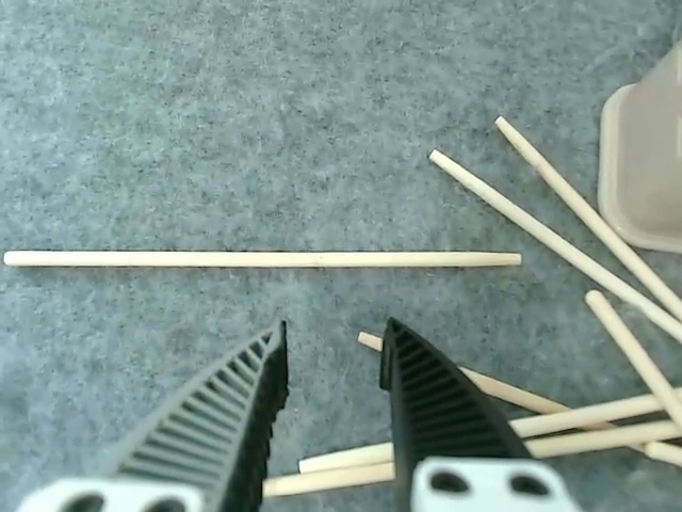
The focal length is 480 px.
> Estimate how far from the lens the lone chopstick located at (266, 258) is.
Roughly 17.3 centimeters.
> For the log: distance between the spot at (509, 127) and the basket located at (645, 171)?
Best guess: 4.7 centimeters.
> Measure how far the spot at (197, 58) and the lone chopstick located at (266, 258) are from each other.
The distance is about 8.9 centimeters.
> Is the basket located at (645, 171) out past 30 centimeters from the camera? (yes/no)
No
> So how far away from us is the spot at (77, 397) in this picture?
The depth is 16.7 centimeters.
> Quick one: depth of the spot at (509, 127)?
It's roughly 17.9 centimeters from the lens.
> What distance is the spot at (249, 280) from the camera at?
Depth: 17.3 centimeters.
